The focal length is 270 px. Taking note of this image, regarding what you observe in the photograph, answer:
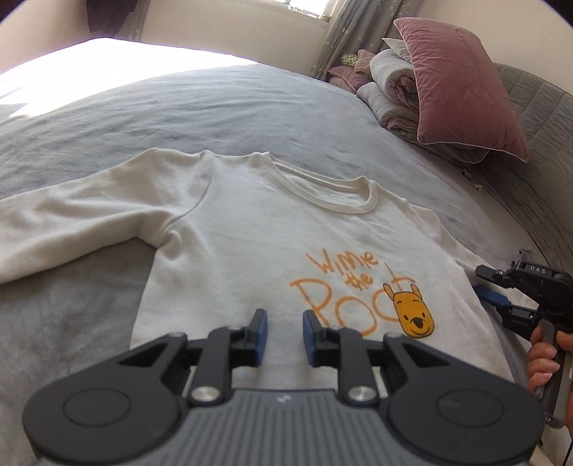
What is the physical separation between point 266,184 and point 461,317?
25.6 cm

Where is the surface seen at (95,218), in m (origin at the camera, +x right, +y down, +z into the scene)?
(-0.148, -0.027, 0.172)

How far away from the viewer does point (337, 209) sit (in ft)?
0.953

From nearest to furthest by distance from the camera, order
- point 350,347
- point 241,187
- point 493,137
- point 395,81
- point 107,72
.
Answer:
point 350,347 < point 241,187 < point 107,72 < point 493,137 < point 395,81

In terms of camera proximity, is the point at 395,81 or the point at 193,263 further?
the point at 395,81

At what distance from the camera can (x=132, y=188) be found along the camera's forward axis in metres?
0.207

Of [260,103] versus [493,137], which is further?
[493,137]

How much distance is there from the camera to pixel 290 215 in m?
0.255

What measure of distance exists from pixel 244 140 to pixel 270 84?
532 millimetres

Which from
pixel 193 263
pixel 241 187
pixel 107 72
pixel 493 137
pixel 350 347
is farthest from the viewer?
pixel 493 137

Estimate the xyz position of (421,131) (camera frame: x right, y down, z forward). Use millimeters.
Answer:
(436, -383, 703)

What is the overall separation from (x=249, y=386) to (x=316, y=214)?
187 mm

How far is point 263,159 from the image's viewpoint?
1.002ft

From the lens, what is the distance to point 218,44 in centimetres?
175.2

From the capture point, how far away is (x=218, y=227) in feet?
0.680

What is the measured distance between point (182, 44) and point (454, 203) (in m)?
2.450

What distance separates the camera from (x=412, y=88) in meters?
0.729

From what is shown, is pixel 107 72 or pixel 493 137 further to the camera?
pixel 493 137

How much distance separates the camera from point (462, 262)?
304mm

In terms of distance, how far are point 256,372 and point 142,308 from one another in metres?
0.076

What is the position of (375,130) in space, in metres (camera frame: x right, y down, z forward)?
(0.274, -0.364, 0.708)

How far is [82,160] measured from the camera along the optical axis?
0.711 feet

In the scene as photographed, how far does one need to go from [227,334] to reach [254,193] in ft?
0.614
